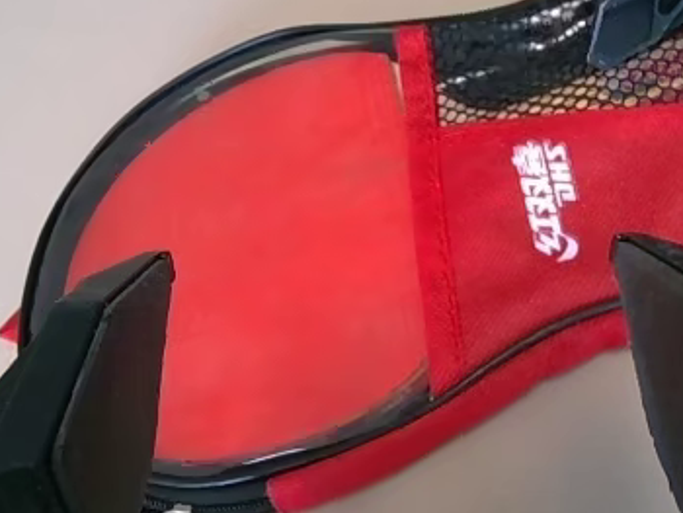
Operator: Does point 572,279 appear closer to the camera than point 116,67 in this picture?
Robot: Yes.
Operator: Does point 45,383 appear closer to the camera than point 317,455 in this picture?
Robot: Yes.
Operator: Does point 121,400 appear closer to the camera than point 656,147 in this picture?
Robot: Yes.
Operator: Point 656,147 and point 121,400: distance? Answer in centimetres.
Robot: 17.1 centimeters.
